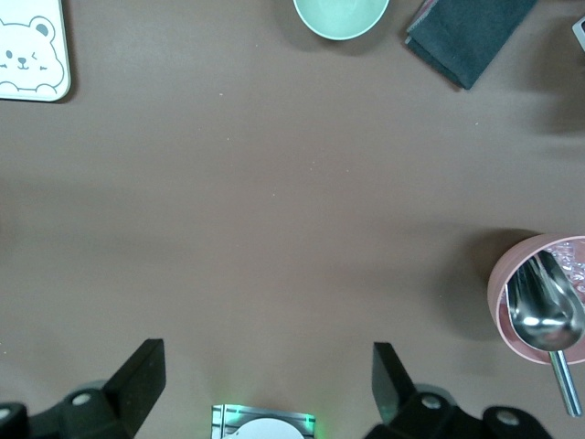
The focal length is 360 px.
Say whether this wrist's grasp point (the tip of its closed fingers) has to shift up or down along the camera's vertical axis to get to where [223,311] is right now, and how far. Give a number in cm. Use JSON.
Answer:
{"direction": "down", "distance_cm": 9.4}

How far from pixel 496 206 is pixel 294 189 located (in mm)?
309

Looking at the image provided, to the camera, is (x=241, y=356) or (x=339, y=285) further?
(x=241, y=356)

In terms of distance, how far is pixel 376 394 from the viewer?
0.14 metres

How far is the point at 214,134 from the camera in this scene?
1.712 ft

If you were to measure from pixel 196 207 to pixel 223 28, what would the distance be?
259mm

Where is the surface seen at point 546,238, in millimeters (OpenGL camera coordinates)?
(348, -24, -485)

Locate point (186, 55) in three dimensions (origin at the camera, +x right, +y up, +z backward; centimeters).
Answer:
(-15.1, 23.2, -49.3)

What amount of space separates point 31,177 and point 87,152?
105mm

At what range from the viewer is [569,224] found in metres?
0.54

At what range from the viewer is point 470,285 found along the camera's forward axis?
22.54 inches

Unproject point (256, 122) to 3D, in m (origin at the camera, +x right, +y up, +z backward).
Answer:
(-0.056, 0.144, -0.515)

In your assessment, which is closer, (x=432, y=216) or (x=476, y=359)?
(x=432, y=216)

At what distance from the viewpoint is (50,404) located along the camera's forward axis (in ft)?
2.20

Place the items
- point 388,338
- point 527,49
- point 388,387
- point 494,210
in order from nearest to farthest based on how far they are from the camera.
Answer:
point 388,387 → point 527,49 → point 494,210 → point 388,338

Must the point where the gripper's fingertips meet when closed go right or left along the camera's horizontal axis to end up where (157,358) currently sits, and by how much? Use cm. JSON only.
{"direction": "left", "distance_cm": 4.5}

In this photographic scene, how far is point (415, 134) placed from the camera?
0.51 meters

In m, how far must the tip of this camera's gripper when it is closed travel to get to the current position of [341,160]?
0.40

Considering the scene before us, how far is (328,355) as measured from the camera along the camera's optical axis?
2.027 feet

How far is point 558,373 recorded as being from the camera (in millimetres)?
489

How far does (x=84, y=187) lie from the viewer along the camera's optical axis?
0.55 m

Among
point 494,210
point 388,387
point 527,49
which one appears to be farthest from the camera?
point 494,210

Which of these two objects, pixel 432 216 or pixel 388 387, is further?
pixel 432 216

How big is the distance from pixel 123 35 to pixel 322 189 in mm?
355

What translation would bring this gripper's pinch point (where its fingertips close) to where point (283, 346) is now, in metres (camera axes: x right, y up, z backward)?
(-0.008, -0.159, -0.453)

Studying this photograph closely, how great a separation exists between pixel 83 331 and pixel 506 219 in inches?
28.93

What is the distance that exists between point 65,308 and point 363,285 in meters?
0.52
